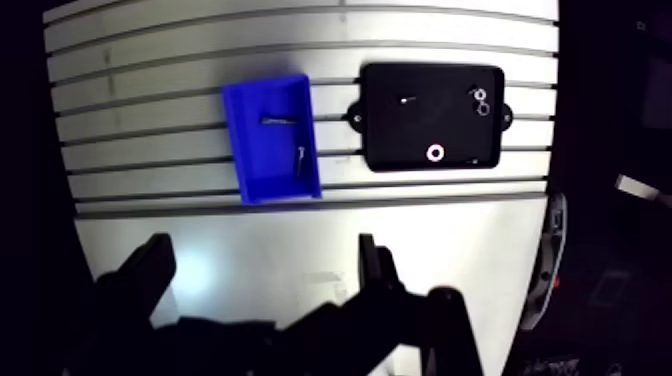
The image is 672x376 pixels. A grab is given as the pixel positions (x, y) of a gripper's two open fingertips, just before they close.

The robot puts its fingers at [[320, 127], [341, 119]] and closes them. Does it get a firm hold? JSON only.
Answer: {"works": false, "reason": "finger_hits_object"}

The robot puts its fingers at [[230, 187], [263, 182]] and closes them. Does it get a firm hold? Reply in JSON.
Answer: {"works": false, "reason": "off_balance"}

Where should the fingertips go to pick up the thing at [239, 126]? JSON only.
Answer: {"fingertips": [[222, 134], [259, 150]]}

